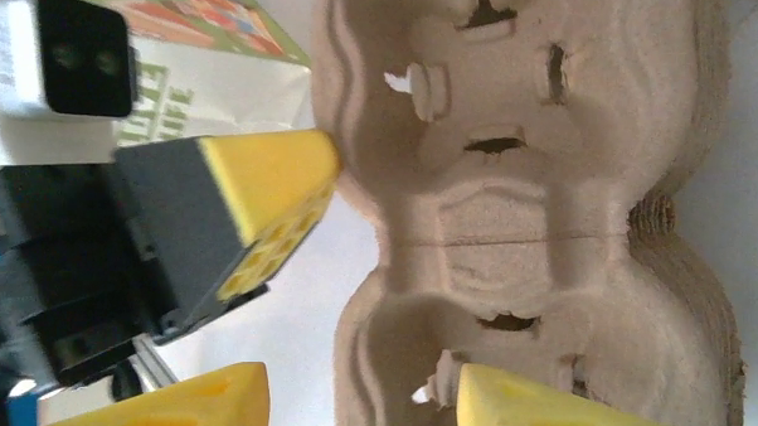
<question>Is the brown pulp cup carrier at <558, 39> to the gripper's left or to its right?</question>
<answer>right</answer>
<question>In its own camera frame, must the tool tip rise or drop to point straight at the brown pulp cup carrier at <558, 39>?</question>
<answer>up</answer>
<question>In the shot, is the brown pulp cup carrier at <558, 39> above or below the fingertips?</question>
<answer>above</answer>
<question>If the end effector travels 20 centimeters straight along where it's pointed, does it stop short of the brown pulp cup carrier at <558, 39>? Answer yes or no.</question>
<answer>no</answer>
